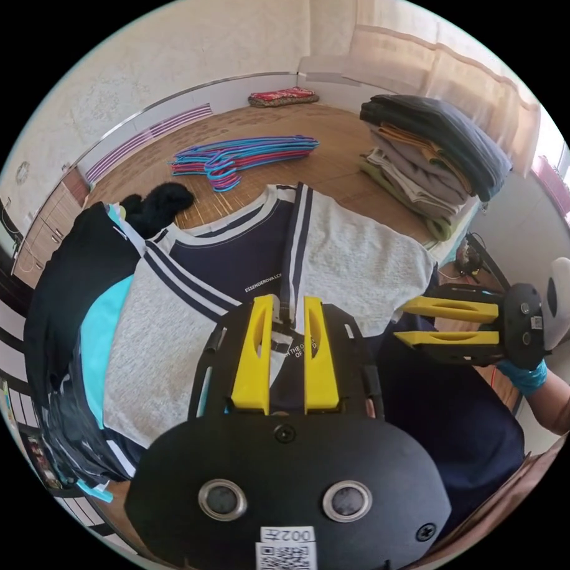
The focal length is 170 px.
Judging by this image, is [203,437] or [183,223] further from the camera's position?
[183,223]

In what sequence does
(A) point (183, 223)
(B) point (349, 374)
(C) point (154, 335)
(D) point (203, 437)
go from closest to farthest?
1. (D) point (203, 437)
2. (B) point (349, 374)
3. (C) point (154, 335)
4. (A) point (183, 223)

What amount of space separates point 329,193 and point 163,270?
0.41 m

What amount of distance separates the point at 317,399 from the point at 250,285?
0.23 metres

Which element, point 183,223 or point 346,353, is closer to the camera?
point 346,353

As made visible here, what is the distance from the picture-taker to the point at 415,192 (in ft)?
1.06

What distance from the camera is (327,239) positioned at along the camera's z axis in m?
0.31

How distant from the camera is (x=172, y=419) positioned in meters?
0.14

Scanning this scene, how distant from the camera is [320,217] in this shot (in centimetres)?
33.4

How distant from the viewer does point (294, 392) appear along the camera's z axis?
7.46 inches

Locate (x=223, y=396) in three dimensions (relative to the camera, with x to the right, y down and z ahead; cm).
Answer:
(-2.5, 4.4, 5.9)

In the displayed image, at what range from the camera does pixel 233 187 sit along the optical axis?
429mm

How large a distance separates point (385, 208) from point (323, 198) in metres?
0.16

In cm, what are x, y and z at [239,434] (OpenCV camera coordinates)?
(-1.5, 4.7, 4.2)

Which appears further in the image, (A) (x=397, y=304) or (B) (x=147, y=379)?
(A) (x=397, y=304)

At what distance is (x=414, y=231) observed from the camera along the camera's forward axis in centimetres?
33.4

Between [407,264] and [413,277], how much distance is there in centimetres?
2.9

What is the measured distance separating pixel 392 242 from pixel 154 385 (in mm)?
448

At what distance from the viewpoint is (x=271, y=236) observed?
322 mm

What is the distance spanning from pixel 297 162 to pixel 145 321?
23.03 inches

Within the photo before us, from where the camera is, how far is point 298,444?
3.9 cm

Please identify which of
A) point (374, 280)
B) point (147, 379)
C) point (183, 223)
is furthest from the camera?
point (183, 223)

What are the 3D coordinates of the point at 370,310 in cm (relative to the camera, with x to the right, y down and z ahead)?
(12.6, 3.6, 23.7)
